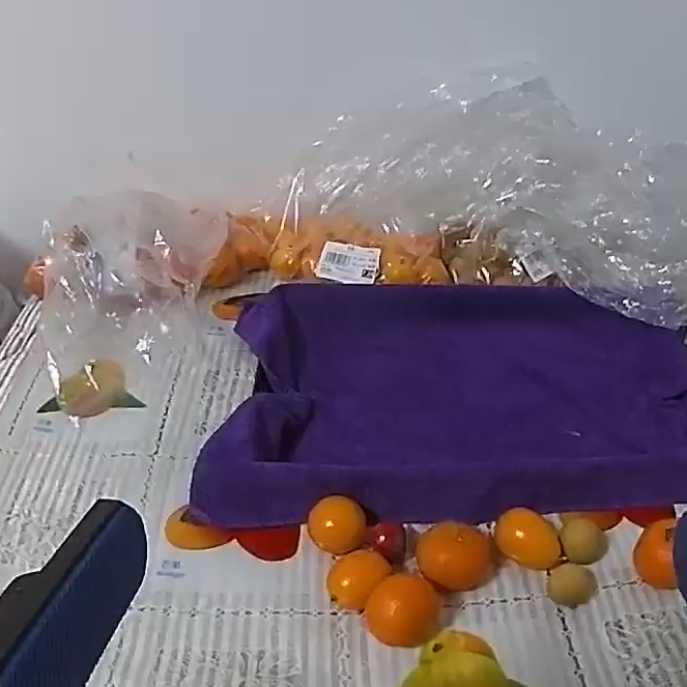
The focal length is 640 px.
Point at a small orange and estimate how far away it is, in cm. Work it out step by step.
Position in the image: (452, 552)
Endpoints: (414, 556), (492, 556)
Apparent size = 492 - 414 = 78 px
Real size: about 4.4 cm
Depth = focal length * real size / apparent size = 640 * 4.4 / 78 = 36.1 cm
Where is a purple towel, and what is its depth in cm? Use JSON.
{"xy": [418, 402], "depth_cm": 47.0}
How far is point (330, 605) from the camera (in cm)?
33.0
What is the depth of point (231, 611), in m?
0.32
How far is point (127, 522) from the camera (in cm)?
10.0
